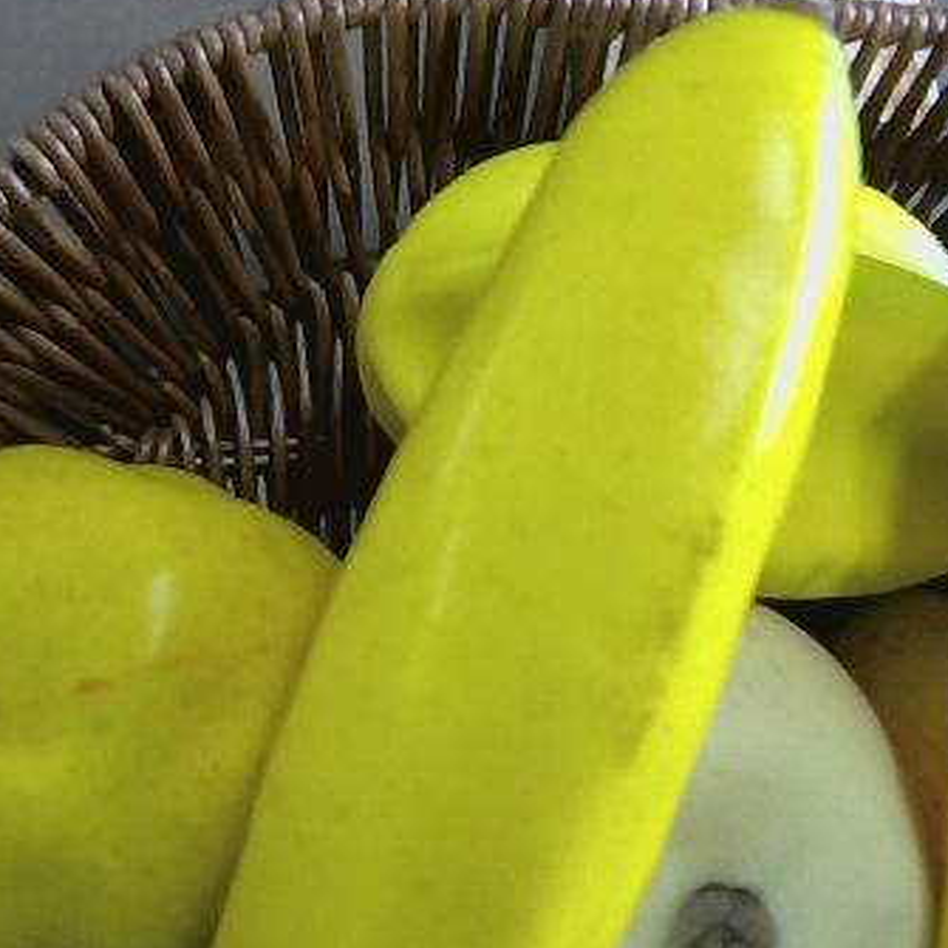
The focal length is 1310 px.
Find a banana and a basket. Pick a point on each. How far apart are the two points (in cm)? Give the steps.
Banana: at (530, 629), depth ≈ 12.6 cm
Basket: at (140, 284), depth ≈ 21.0 cm
Offset in the image plane ≈ 6.3 cm
Depth offset = 21.0 - 12.6 = 8.4 cm
Distance = √(offset in the image plane² + depth offset²) = √(6.3² + 8.4²) = 10.5 cm
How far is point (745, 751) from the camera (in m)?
0.167
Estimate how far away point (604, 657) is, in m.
0.125
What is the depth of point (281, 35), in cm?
19.5
